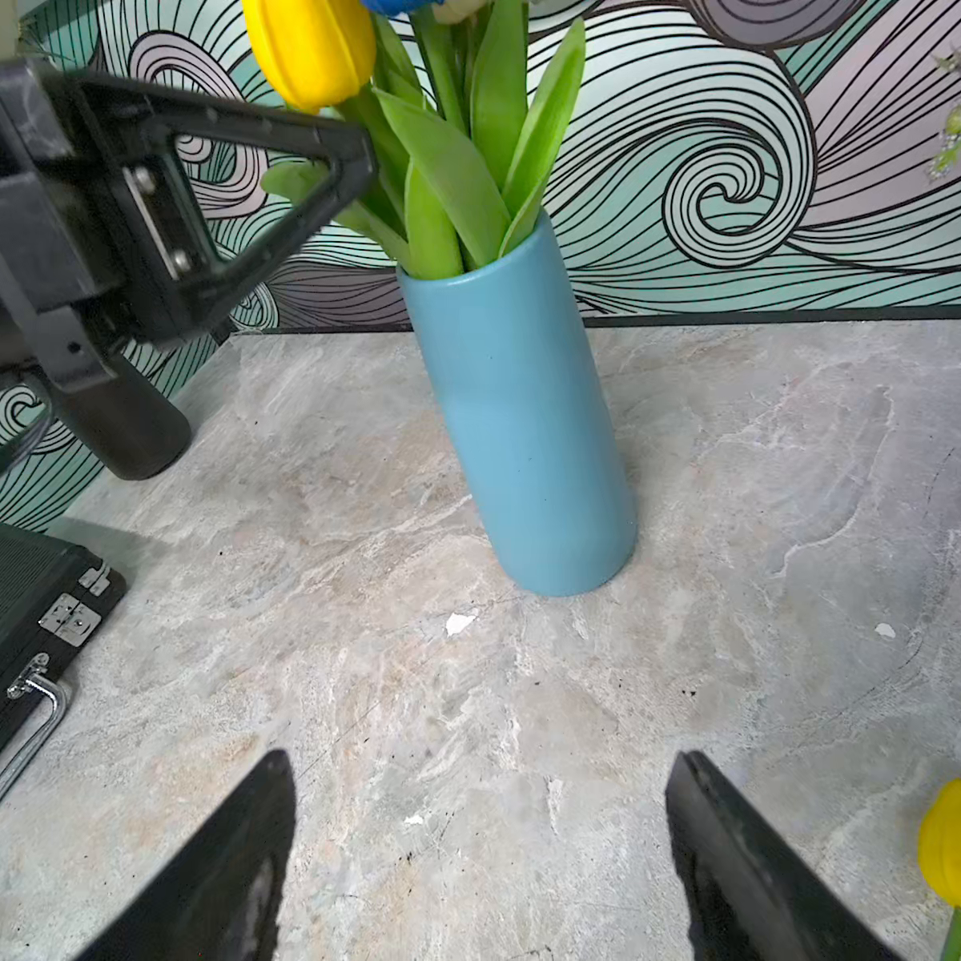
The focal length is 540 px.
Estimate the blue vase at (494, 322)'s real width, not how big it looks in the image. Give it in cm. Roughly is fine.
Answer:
8 centimetres
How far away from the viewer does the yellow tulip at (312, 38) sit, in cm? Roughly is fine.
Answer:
16 centimetres
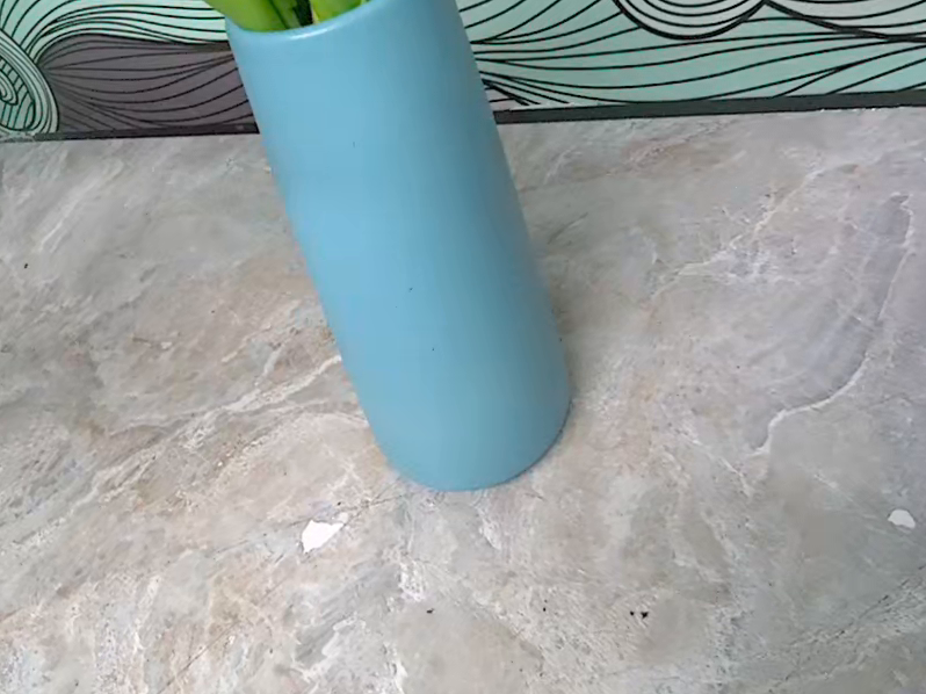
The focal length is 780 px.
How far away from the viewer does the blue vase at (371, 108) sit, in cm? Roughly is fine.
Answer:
25 centimetres
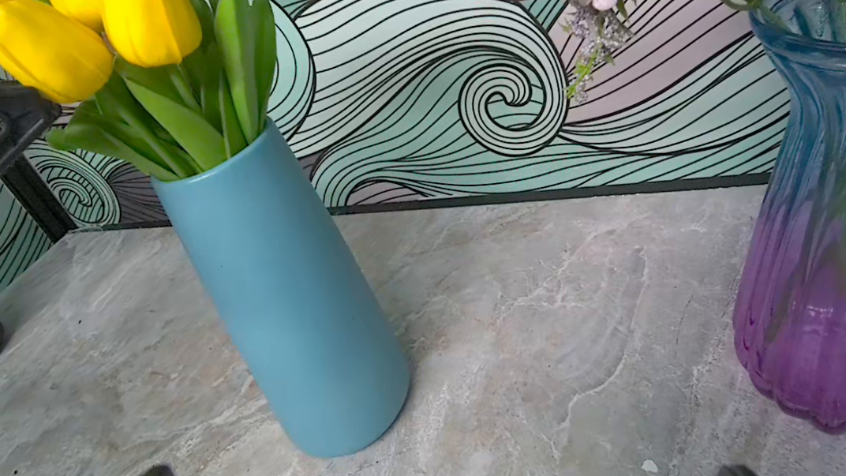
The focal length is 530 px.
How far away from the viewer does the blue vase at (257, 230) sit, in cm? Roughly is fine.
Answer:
27 centimetres
